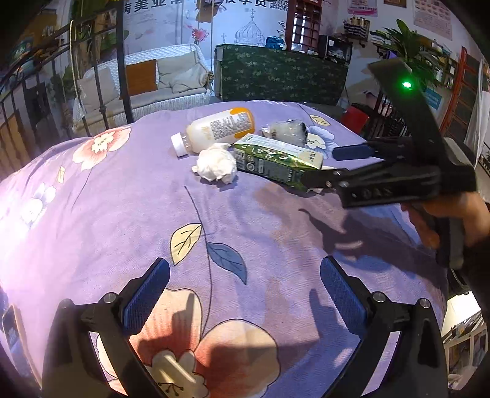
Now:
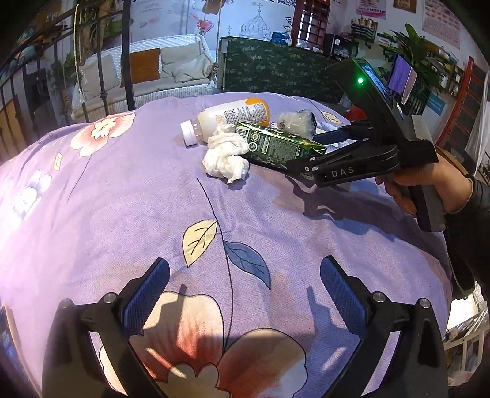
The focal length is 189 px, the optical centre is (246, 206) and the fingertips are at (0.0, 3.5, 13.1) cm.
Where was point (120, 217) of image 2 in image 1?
[118, 223]
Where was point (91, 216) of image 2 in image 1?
[92, 224]
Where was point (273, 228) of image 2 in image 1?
[252, 229]
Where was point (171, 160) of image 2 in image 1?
[163, 171]
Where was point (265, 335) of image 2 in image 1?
[237, 325]
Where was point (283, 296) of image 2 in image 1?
[257, 291]
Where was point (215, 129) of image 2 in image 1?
[202, 140]
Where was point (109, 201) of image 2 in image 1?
[107, 210]
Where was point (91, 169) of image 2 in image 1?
[92, 181]
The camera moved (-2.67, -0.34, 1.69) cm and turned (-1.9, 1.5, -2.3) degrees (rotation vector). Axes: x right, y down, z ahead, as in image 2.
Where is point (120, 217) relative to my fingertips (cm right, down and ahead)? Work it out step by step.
Same point in image 1: (118, 223)
Lens distortion: too large to triangulate
Estimated depth: about 17.0 cm
Right of the camera: about -13.5 cm
Down from the camera: about 1.2 cm
Offset = (right, down, depth) - fingertips = (-13.5, 1.2, 17.0) - (0.0, 3.5, 13.1) = (-13.5, -2.3, 3.9) cm
Would the fingertips close on that exact spot? no
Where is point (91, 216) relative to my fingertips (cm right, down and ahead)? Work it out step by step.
Same point in image 1: (92, 224)
Lens distortion: too large to triangulate
Estimated depth: about 16.2 cm
Right of the camera: about -17.8 cm
Down from the camera: about 1.2 cm
Offset = (right, down, depth) - fingertips = (-17.8, 1.2, 16.2) - (0.0, 3.5, 13.1) = (-17.8, -2.3, 3.1) cm
Would the fingertips close on that exact spot? no
